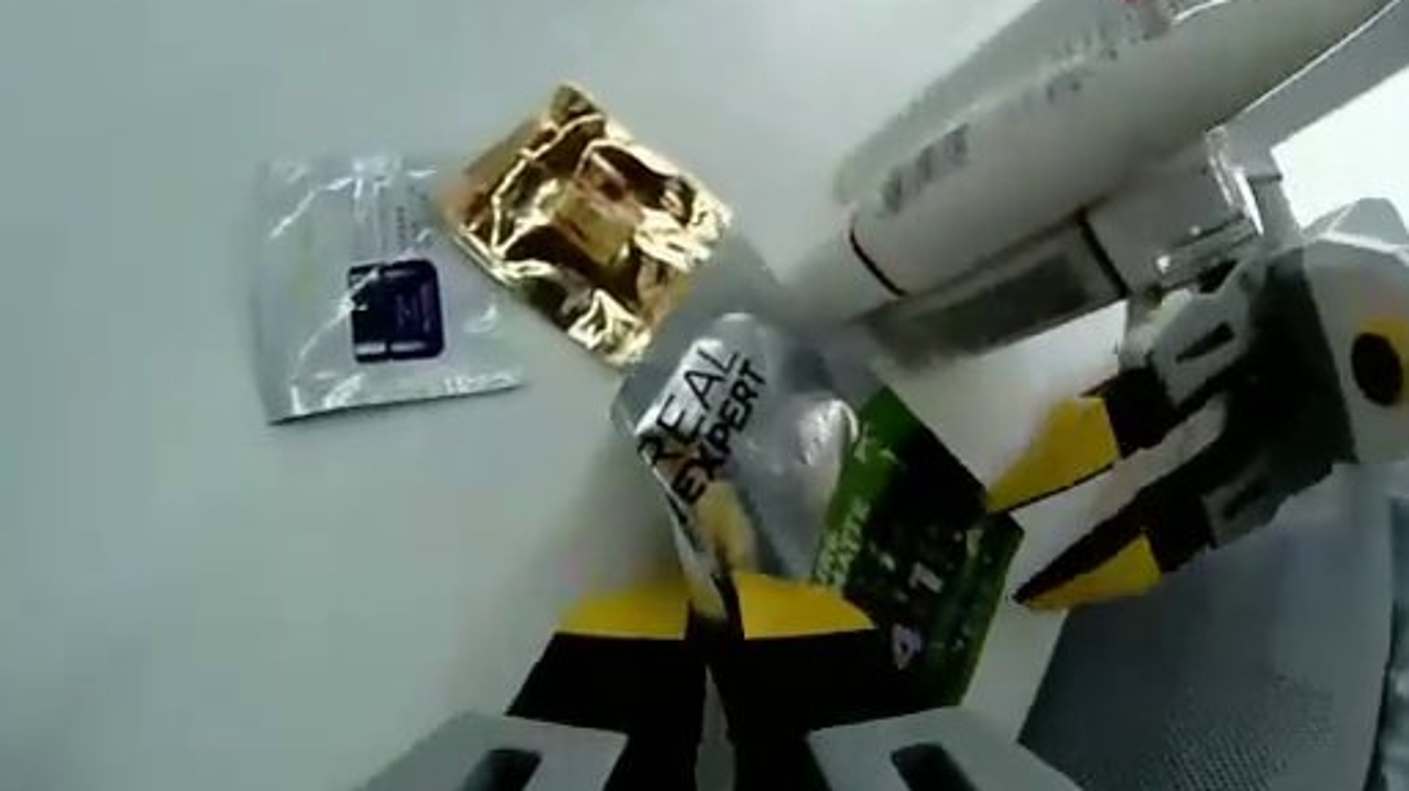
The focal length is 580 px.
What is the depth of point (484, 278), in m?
0.130
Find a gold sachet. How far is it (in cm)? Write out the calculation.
Location: (569, 212)
Edges: (492, 148), (676, 292)
Size in the image = sqrt((676 - 492)^2 + (292 - 148)^2) = 234 px
Real size: about 6.1 cm
Depth = focal length * real size / size in the image = 580 * 6.1 / 234 = 15.1 cm
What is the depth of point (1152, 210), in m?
0.096
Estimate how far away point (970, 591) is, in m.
0.158
